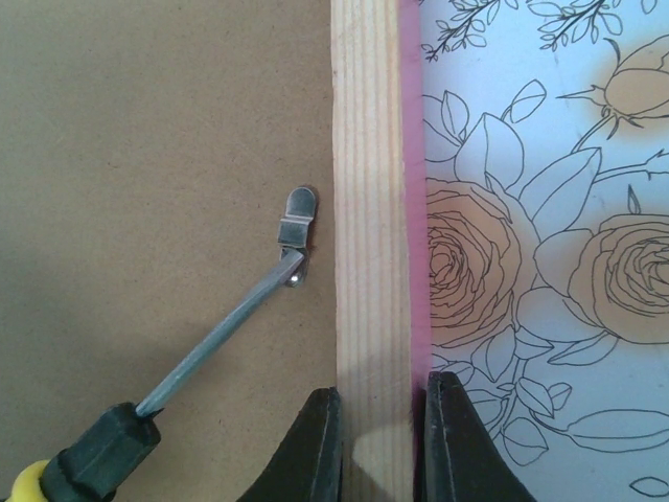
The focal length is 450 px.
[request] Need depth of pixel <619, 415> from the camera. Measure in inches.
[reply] 3.4 in
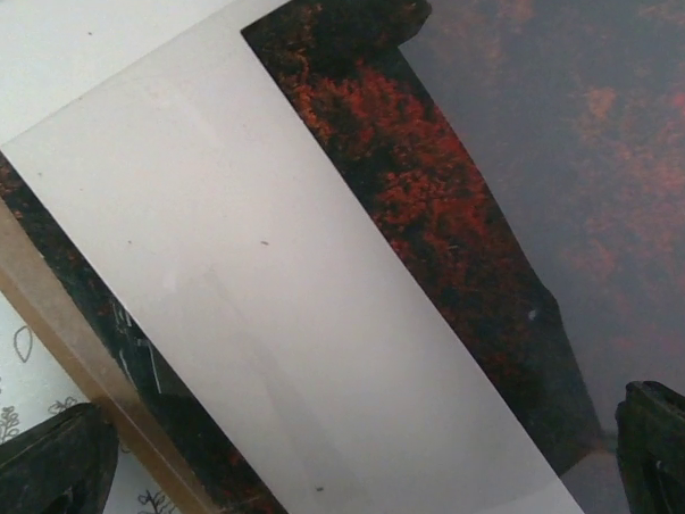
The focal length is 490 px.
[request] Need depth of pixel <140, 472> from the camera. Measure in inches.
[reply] 3.9 in
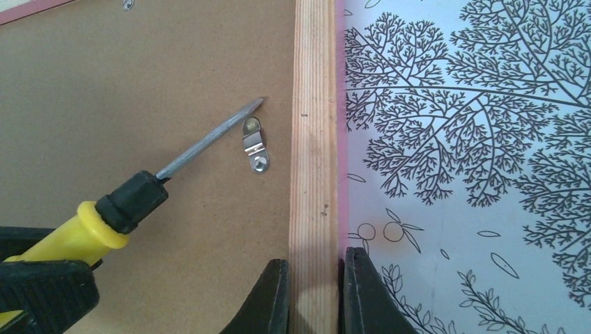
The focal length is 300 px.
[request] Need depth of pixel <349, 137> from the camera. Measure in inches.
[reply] 4.5 in
